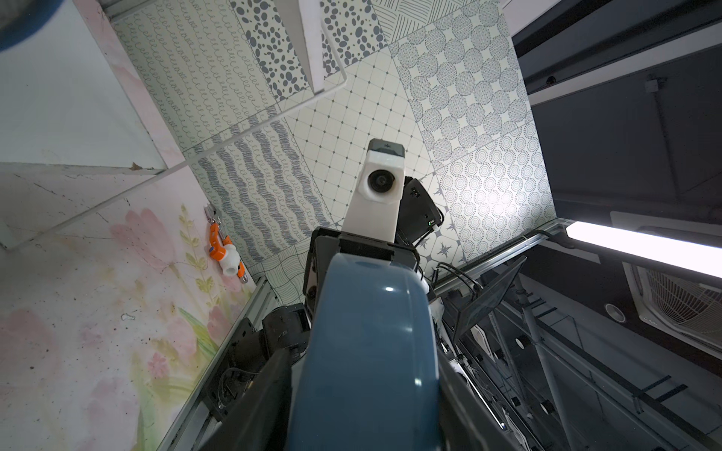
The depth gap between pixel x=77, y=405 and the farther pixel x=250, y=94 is 451 mm.
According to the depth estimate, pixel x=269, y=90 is 691 mm from the camera.
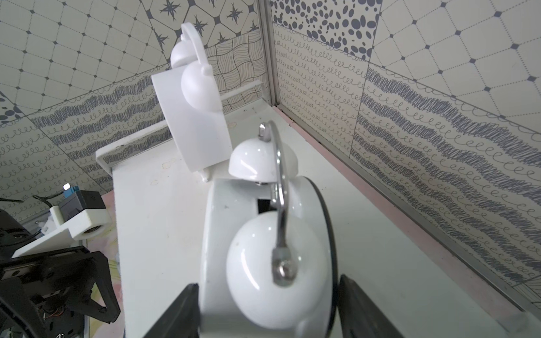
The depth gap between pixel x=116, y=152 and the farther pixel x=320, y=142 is 483 mm.
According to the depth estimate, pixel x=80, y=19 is 477 mm from the camera.
